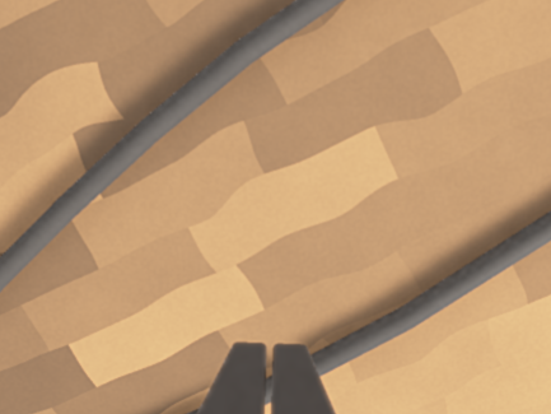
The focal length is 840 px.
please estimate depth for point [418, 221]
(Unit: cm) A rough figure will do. 16 cm
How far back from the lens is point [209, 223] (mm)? 157 mm
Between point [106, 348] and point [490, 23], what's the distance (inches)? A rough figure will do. 4 in
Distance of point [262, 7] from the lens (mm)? 143 mm
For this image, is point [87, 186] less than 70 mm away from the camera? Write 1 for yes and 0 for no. 0
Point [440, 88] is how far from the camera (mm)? 148 mm
